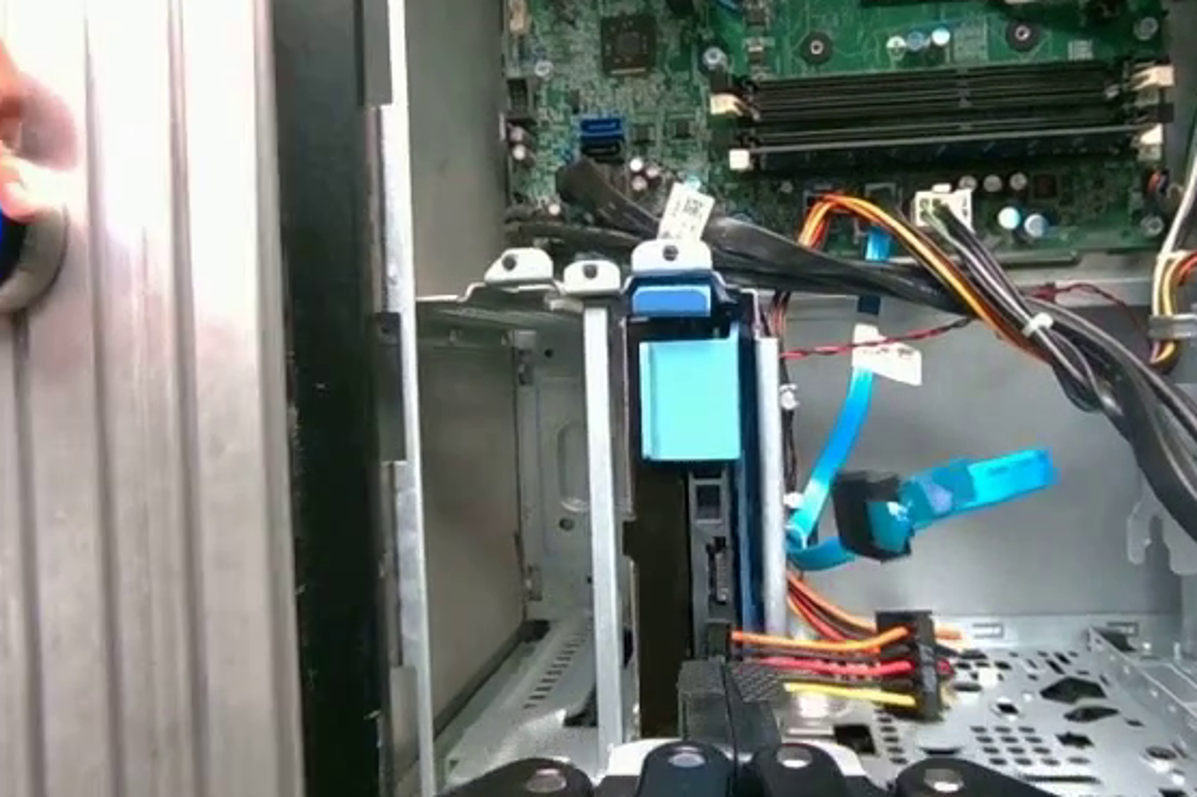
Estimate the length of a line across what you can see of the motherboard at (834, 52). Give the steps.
True size ≈ 24.3 cm
Edge pixels: (507, 52), (1163, 52)
Apparent size = 1163 - 507 = 656 px
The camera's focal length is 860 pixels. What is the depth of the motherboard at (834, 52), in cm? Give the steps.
Depth = focal length × true size / apparent size = 860 × 24.3 / 656 = 31.9 cm
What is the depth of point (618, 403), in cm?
19.5
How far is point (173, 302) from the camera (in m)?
0.371
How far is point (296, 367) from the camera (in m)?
0.178
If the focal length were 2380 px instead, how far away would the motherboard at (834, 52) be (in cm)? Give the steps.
Depth = focal length × true size / apparent size = 2380 × 24.3 / 656 = 88.2 cm
